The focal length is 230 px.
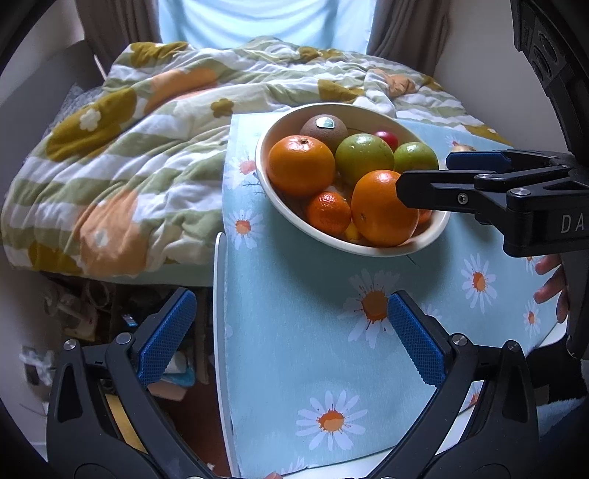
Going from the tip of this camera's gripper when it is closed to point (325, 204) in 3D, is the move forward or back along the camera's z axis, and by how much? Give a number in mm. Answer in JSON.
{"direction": "forward", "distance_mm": 36}

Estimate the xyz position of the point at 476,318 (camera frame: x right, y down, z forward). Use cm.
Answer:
(18.5, 9.3, 15.8)

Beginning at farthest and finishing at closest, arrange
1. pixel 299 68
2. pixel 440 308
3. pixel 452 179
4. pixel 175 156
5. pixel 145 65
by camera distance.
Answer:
pixel 299 68 > pixel 145 65 > pixel 175 156 > pixel 440 308 > pixel 452 179

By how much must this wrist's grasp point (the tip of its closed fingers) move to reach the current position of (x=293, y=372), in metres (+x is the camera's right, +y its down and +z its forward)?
(0.001, 0.071, 0.008)

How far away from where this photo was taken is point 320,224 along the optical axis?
16.7cm

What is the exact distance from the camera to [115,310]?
1.787 ft

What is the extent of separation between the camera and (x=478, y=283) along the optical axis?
0.579 ft

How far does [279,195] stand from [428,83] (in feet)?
3.957

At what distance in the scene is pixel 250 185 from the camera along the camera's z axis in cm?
21.9

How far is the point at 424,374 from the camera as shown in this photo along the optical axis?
64 millimetres

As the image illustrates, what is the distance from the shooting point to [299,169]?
168 millimetres

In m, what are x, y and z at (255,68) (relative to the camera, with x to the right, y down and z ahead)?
(-0.138, -0.576, 0.681)

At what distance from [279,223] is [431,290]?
154mm

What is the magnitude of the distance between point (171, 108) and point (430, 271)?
0.690 metres

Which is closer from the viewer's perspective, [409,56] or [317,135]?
[317,135]

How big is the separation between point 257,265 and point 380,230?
9.8cm

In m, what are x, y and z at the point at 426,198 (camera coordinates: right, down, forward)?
(0.063, -0.013, 0.094)

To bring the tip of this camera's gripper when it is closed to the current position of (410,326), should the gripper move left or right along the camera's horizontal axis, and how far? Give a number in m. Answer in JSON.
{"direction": "right", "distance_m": 0.051}

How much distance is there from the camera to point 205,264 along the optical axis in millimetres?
422

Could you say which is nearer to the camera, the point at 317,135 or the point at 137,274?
the point at 317,135

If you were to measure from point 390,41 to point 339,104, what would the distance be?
1.304 metres

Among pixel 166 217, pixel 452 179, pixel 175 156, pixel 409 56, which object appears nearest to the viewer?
pixel 452 179

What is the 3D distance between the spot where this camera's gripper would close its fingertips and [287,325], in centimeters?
4.7

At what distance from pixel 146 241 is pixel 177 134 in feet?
1.001

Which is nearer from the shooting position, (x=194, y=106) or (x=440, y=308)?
(x=440, y=308)

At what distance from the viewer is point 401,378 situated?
0.135 metres

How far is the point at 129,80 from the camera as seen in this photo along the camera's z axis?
556 millimetres
